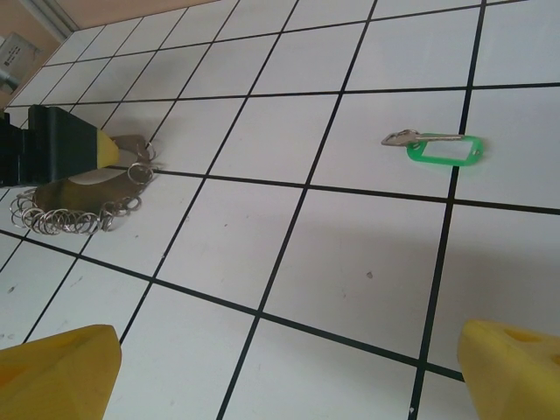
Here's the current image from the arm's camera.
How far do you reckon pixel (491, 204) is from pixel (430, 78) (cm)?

approx 12.3 centimeters

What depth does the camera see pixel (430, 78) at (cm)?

27.3 centimeters or so.

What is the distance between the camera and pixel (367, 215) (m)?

It's 0.232 meters away.

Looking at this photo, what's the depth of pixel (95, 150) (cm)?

Maybe 29.3 centimeters.

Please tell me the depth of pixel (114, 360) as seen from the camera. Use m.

Somewhere near 0.092 meters.

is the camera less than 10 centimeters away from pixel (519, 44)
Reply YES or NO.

NO

